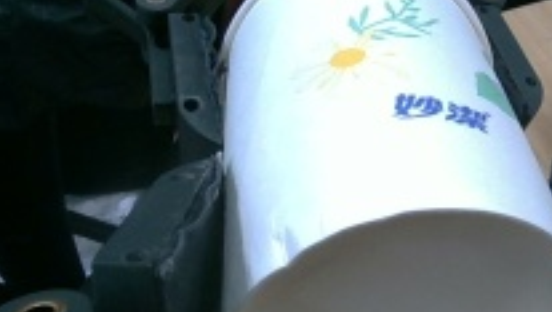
**What distance separates pixel x=318, y=12 from the camera, in metres?**
0.092 m

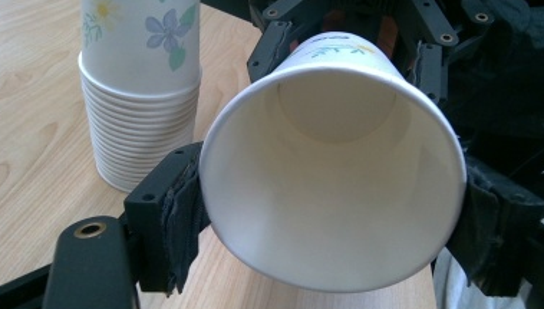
**What distance separates pixel x=72, y=137 from the camera, in metres?**
0.263 m

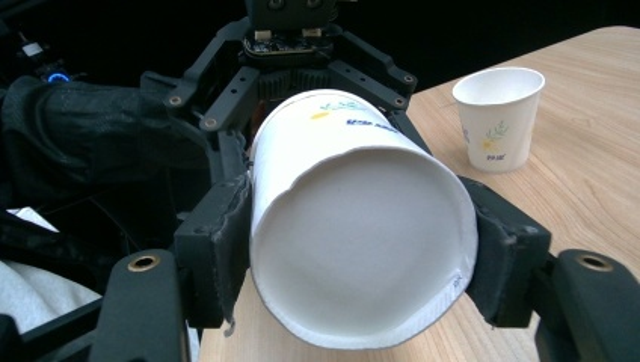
**What distance separates pixel x=298, y=193 from the camera, in metres?**
0.073 m

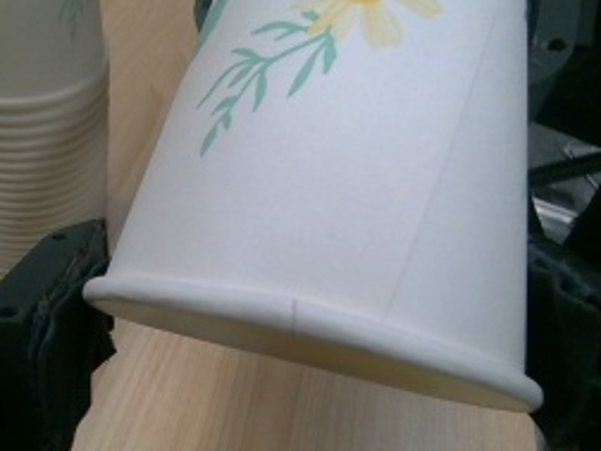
**What distance separates pixel x=63, y=306 from the camera, in metres?**
0.072 m

